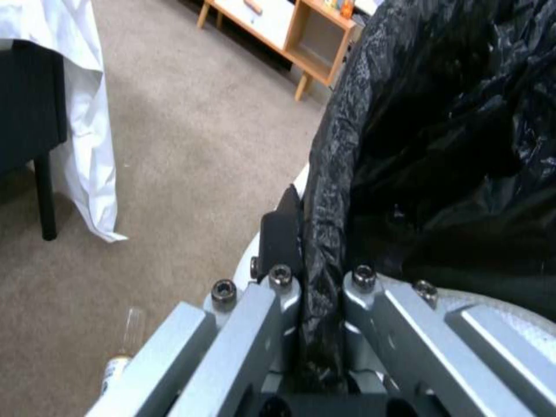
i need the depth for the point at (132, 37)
1.283 m
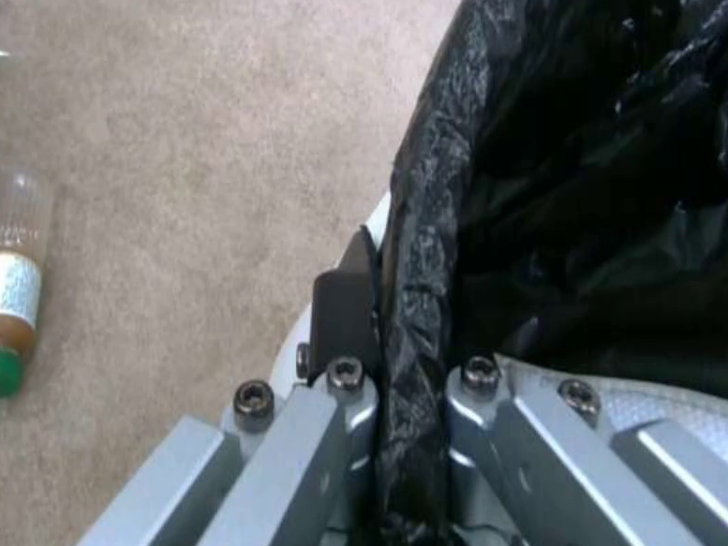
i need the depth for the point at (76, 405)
0.406 m
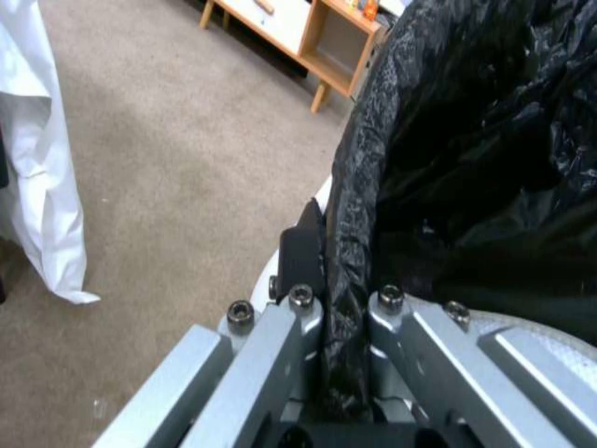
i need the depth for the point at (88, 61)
1.009 m
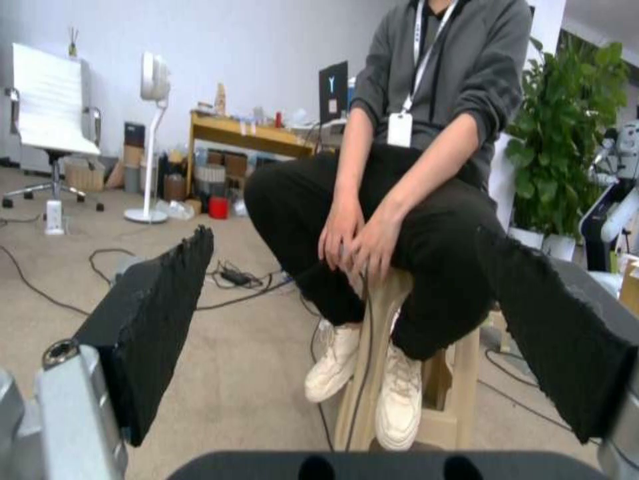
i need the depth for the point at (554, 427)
1.170 m
